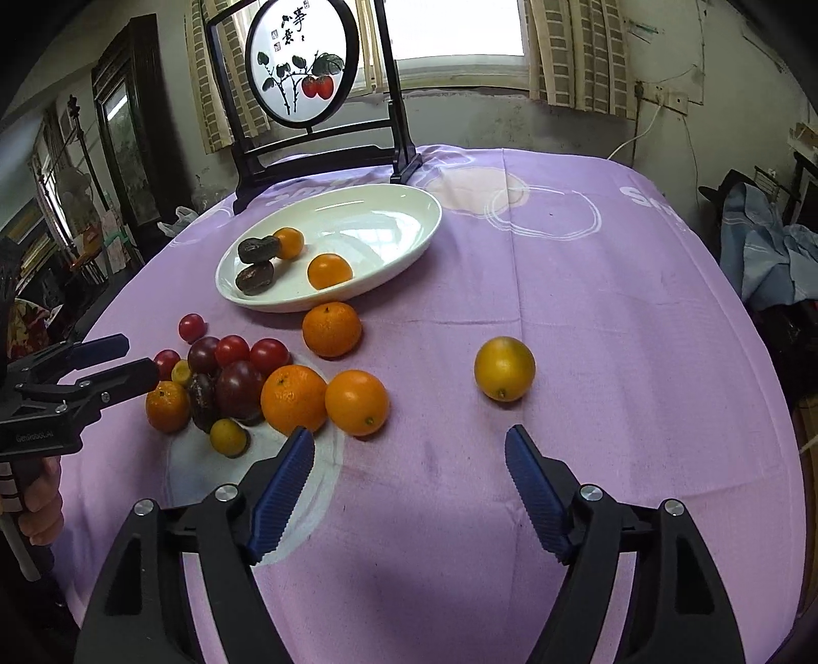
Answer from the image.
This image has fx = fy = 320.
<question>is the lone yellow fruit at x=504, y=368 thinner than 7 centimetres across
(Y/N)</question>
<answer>Y</answer>
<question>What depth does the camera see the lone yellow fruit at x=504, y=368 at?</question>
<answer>17.1 centimetres, roughly.</answer>
